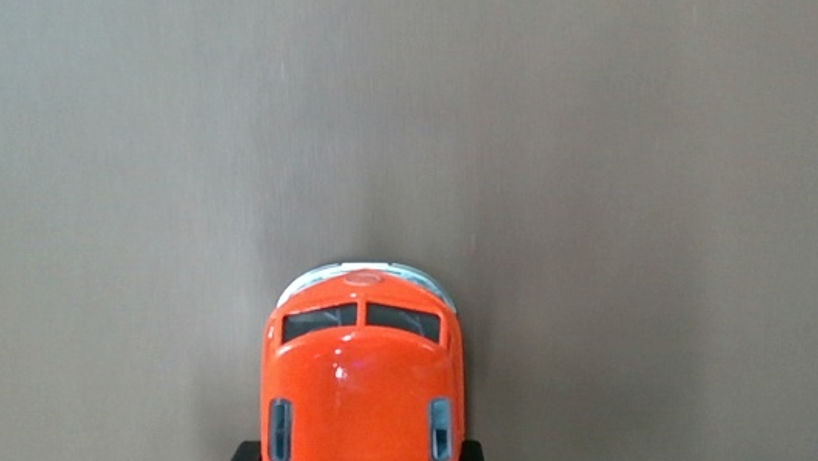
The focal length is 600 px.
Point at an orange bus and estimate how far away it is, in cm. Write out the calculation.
Position in the image: (362, 373)
Endpoints: (262, 436), (463, 436)
Span in pixels = 463 − 262 = 201 px
True span ≈ 4.6 cm
Distance from the camera = focal length × true span ÷ span in pixels = 600 × 4.6 ÷ 201 = 13.7 cm
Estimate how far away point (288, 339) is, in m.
0.135
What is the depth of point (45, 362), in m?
0.168
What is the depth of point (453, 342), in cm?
14.3
